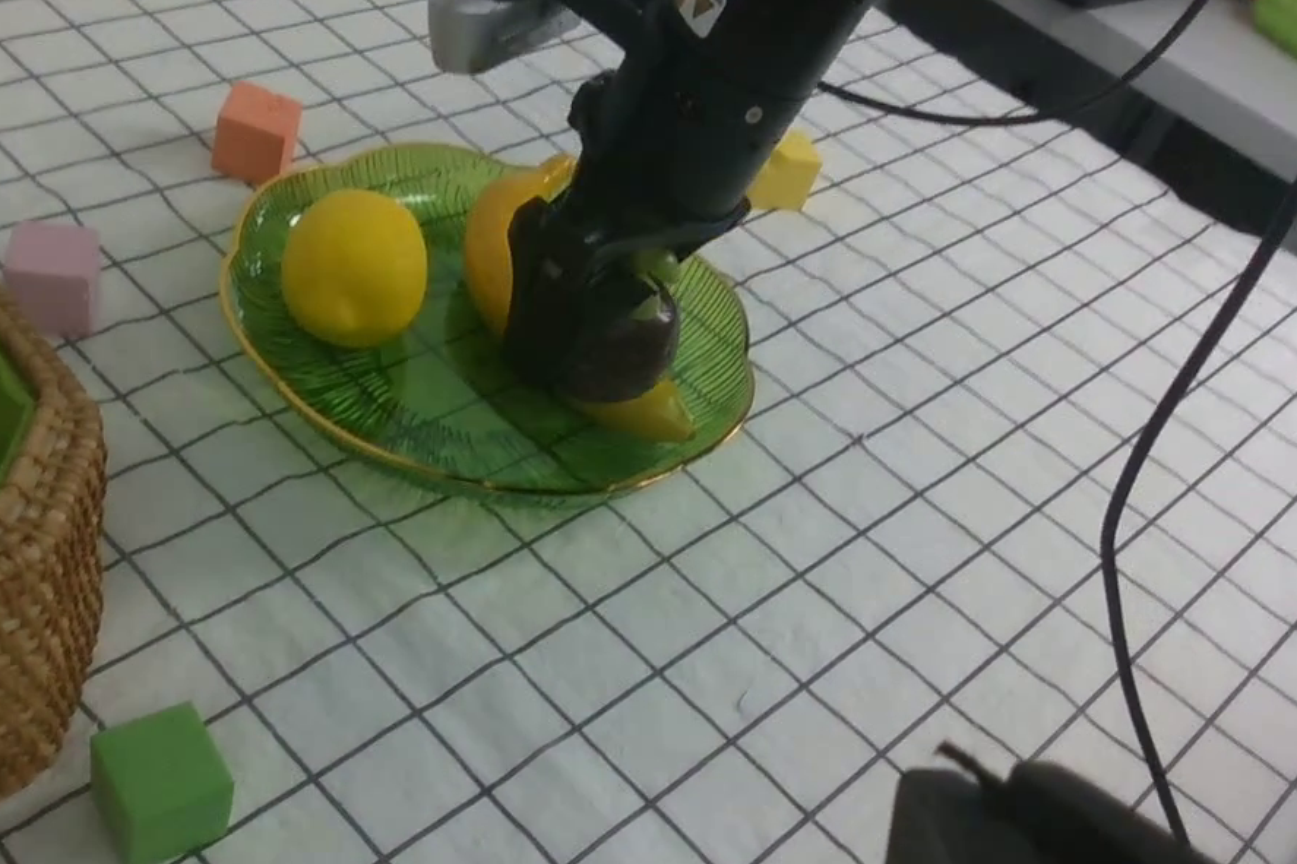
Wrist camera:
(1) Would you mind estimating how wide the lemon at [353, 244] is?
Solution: 0.065 m wide.
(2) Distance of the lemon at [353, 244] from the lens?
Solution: Depth: 0.588 m.
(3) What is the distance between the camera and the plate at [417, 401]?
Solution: Its depth is about 0.606 m.
